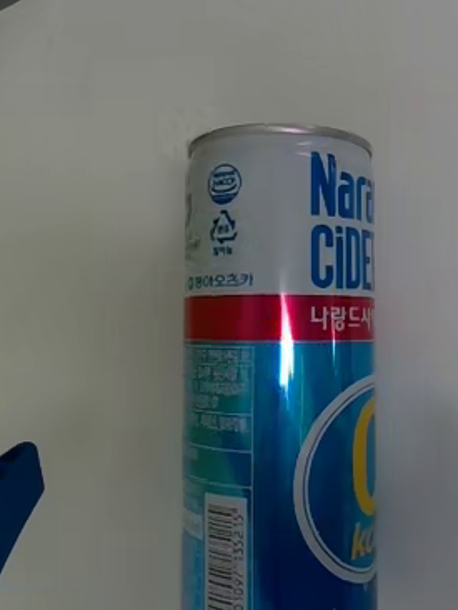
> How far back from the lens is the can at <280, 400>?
~16 cm
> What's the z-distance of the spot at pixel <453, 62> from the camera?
~19 cm
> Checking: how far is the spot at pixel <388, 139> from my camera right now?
~20 cm
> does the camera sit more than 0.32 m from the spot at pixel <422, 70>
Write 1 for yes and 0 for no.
0
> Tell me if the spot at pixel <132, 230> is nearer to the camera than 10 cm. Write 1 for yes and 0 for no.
0
